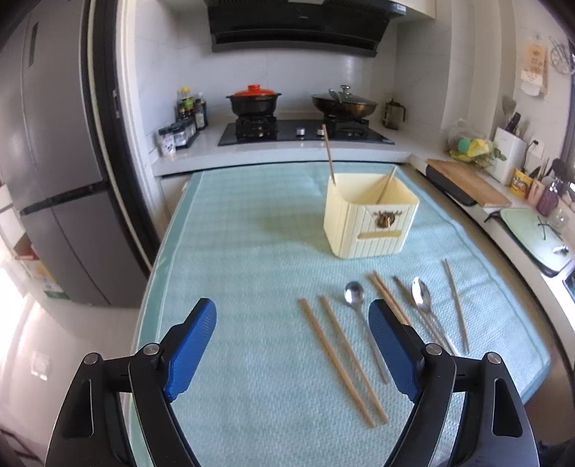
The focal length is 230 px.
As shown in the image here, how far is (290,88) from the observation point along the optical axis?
111.5cm

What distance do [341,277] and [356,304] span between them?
0.069 meters

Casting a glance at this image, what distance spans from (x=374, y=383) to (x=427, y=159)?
2.620ft

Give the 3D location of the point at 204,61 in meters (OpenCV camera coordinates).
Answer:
(-0.447, -0.925, 0.930)

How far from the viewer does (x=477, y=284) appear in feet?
1.225

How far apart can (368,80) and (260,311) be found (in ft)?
4.578

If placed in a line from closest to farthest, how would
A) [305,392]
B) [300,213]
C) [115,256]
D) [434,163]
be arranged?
1. [305,392]
2. [300,213]
3. [434,163]
4. [115,256]

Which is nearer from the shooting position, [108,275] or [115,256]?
[115,256]

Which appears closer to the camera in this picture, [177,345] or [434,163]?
[177,345]

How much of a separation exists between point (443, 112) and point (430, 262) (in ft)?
2.777

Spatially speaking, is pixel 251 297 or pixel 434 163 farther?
pixel 434 163

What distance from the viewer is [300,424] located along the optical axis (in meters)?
0.213

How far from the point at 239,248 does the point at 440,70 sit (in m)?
1.183

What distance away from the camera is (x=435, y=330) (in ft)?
1.006

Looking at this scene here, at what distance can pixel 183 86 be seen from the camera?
3.257 ft

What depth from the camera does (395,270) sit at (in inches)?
16.45

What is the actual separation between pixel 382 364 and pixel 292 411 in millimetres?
141

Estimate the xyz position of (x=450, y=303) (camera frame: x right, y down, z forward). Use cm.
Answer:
(30.8, 13.0, 34.7)

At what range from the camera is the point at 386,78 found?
1100 millimetres

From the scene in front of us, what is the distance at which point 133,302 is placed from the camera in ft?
3.501

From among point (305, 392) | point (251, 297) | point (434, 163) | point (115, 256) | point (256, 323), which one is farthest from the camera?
point (115, 256)

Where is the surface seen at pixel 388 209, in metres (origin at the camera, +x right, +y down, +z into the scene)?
(0.174, -0.043, 0.373)

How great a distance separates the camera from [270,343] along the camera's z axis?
12.21 inches
